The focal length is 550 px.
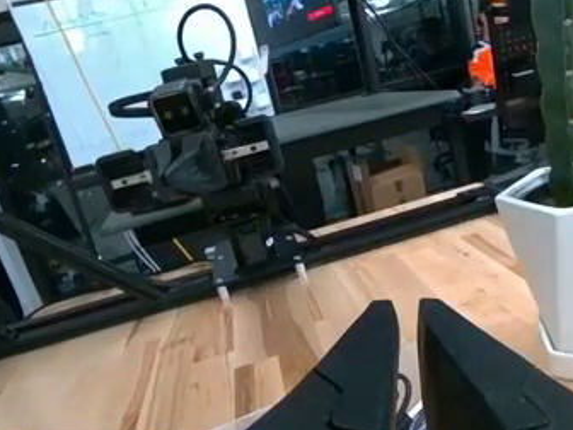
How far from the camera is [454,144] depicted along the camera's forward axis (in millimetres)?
3063

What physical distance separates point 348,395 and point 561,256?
12.89 inches

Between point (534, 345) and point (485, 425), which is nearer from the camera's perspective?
point (485, 425)

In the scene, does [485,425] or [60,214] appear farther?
[60,214]

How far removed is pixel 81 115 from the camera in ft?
10.827

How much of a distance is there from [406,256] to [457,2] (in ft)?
10.908

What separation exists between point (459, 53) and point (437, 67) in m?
0.170

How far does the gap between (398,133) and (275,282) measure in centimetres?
55.9

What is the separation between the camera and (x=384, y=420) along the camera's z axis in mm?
62

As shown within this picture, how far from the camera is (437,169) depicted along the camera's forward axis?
3.562 metres

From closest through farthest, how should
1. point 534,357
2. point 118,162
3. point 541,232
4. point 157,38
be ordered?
1. point 541,232
2. point 534,357
3. point 118,162
4. point 157,38

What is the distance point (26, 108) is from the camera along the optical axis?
3.603 meters

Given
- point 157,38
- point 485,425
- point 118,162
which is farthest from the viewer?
point 157,38

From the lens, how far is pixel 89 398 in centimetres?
59.2

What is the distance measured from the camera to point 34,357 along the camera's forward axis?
0.742 m

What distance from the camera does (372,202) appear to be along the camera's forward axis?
3.509 meters

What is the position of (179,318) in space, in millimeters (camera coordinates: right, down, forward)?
(-135, 134, 740)

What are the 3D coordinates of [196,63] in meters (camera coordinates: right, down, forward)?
(-0.098, -0.170, 0.645)

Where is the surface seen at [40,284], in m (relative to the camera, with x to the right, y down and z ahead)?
(-1.516, 0.433, 3.656)

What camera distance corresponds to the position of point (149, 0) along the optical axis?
3240 mm

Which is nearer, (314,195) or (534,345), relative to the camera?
(534,345)

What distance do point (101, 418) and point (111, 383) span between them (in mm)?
68

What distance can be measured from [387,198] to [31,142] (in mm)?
2245
